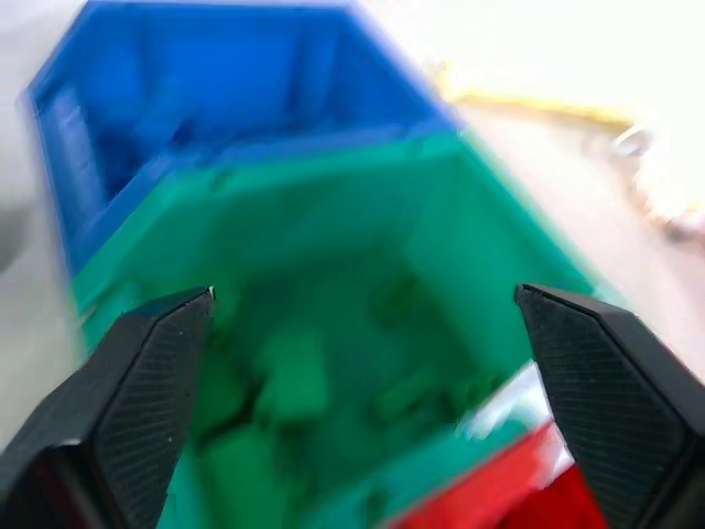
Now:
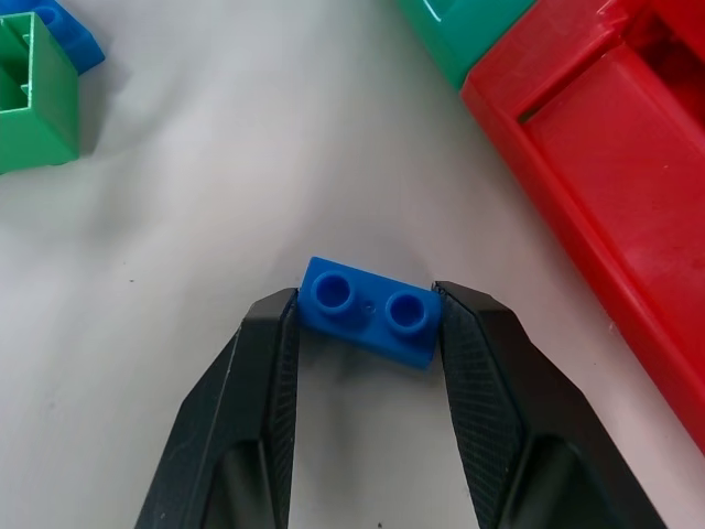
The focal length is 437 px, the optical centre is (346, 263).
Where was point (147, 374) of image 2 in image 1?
out of view
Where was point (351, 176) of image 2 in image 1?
out of view
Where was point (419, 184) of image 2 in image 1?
out of view
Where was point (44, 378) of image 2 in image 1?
out of view
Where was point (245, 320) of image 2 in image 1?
on the gripper
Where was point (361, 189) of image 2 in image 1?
out of view
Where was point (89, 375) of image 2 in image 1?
out of view
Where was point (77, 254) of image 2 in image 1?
out of view
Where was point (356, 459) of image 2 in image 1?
out of view
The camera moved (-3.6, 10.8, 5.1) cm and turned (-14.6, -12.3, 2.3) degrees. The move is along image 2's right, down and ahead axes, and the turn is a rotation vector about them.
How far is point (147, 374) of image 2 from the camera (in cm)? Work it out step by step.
Match in image 1: out of view, so can't triangulate
Estimated depth ≈ 10.6 cm
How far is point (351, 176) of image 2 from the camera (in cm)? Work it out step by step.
Match in image 1: out of view, so can't triangulate
Estimated depth ≈ 12.3 cm
